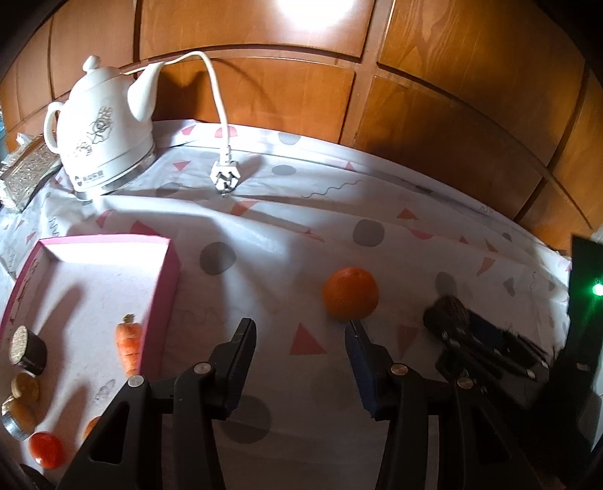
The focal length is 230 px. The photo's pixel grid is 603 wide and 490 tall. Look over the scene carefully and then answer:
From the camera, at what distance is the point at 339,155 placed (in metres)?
0.29

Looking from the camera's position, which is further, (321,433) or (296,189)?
(296,189)

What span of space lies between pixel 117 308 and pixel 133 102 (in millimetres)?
242

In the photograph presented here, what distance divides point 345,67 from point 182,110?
257 millimetres

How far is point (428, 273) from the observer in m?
0.20

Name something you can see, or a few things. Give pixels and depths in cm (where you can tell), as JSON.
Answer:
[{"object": "orange", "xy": [351, 293], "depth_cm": 14.6}, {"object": "red fruit", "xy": [47, 450]}, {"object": "carrot", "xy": [129, 345], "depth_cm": 10.5}, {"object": "pink-rimmed tray", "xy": [165, 279], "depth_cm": 13.4}, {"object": "patterned box", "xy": [26, 176]}, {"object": "white ceramic kettle", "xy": [101, 127]}]

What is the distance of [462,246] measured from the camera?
209mm

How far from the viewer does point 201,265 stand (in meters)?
0.17

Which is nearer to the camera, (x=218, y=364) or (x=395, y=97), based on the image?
(x=218, y=364)

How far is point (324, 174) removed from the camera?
276 mm

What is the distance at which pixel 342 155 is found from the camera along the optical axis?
295 millimetres

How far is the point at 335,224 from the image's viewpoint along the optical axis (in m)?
0.21

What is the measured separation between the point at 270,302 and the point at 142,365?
0.10 metres

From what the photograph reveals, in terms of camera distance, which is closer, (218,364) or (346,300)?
(218,364)

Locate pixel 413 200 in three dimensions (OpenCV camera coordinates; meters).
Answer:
(0.153, -0.084, 0.277)

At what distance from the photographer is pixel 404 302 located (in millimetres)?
183

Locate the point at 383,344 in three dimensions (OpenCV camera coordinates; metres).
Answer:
(0.062, 0.060, 0.158)

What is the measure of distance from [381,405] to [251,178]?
0.26 meters
